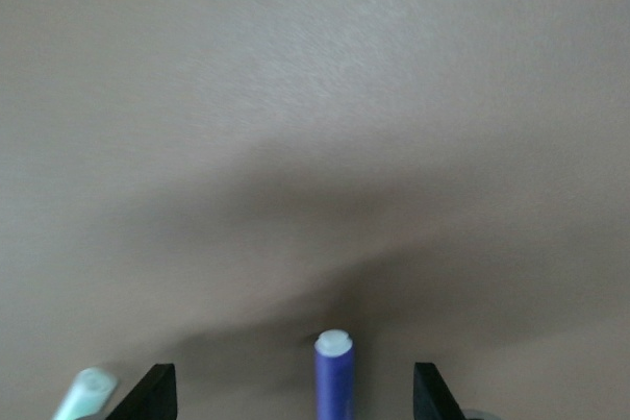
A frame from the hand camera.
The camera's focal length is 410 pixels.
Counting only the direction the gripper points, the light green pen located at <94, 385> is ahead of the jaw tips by 1.3 centimeters.
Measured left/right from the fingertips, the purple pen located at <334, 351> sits 1.6 centimeters right.
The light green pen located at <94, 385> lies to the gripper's left.
